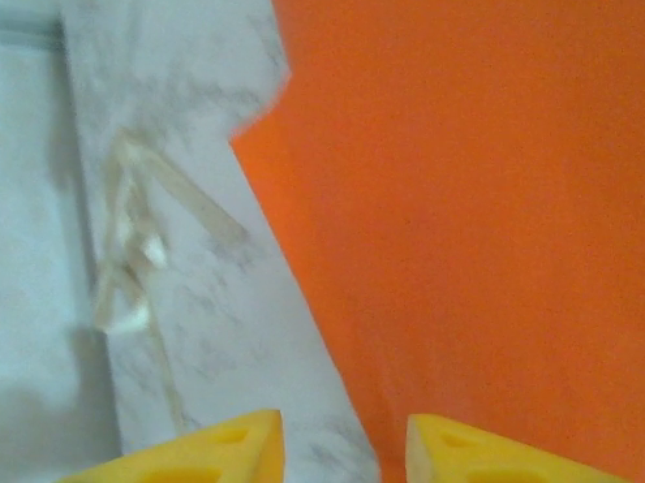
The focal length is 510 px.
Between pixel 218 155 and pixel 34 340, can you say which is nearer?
pixel 218 155

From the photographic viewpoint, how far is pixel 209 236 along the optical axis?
432mm

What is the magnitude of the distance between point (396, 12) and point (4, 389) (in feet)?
2.182

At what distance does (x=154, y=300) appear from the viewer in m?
0.533

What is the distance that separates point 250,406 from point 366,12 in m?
0.304

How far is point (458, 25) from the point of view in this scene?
0.701 ft

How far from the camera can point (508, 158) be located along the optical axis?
204mm

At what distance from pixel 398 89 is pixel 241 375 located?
0.272 m

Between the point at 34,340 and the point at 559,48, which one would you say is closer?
the point at 559,48

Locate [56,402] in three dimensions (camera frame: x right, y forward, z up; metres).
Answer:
(-0.351, 0.687, -0.214)

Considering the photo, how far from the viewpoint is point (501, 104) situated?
0.670 ft

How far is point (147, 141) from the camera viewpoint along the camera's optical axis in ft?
1.653

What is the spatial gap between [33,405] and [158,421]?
0.731 ft

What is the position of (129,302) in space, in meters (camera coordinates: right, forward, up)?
(-0.210, 0.567, -0.067)

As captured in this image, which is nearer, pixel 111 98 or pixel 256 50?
pixel 256 50

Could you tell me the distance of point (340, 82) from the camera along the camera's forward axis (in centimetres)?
26.5

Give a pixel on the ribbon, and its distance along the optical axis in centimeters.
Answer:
(136, 250), 53.6 centimeters

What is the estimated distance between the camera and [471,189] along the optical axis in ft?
0.715
